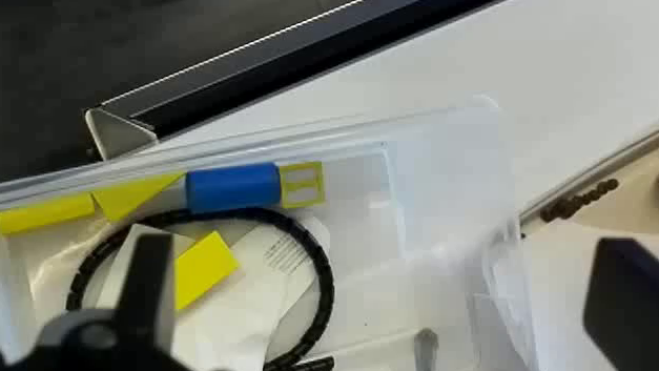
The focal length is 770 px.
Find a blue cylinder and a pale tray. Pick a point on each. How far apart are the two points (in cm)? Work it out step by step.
Blue cylinder: pixel (234, 188), depth: about 51.8 cm
Pale tray: pixel (640, 167), depth: about 60.3 cm
Offset across the image: about 31.8 cm
Depth offset = 60.3 - 51.8 = 8.5 cm
Straight-line distance = sqrt(offset across the image^2 + depth offset^2) = sqrt(31.8^2 + 8.5^2) = 32.9 cm
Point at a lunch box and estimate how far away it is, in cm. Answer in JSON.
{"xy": [435, 268], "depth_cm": 58.4}
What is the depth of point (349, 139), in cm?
55.3
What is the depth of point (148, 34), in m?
1.399
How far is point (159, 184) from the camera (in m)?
0.501
